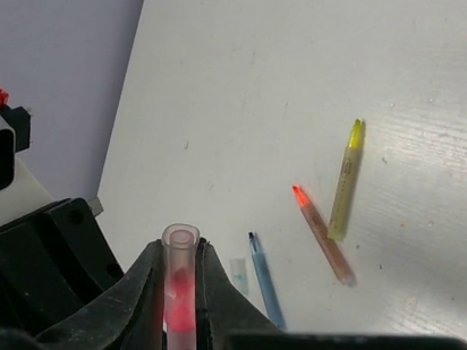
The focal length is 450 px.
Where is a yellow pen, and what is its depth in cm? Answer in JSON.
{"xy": [353, 154], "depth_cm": 38.6}
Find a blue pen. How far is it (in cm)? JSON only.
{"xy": [257, 254], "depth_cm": 46.4}
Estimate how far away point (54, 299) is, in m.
0.20
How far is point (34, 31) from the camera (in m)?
0.67
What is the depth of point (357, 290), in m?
0.38
